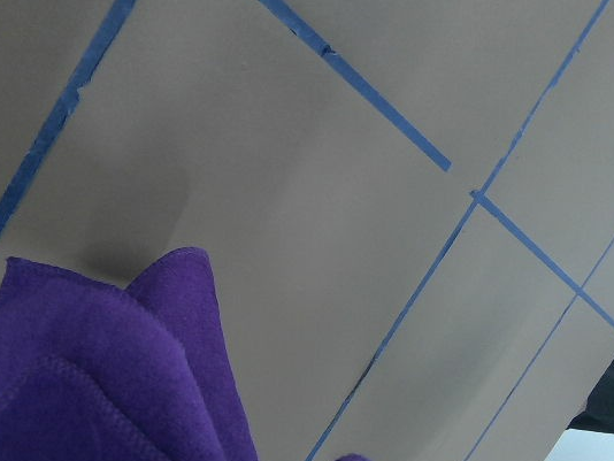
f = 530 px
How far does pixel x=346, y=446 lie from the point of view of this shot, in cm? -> The camera is 61.4 cm from pixel x=346, y=446.
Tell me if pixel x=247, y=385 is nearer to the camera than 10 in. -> No
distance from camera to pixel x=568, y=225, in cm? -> I'd say 72.0 cm.
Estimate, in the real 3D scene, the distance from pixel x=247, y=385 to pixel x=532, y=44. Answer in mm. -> My estimate is 406 mm.
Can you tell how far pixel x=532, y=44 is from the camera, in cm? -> The camera is 50.2 cm from pixel x=532, y=44.
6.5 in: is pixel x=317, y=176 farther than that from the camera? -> Yes
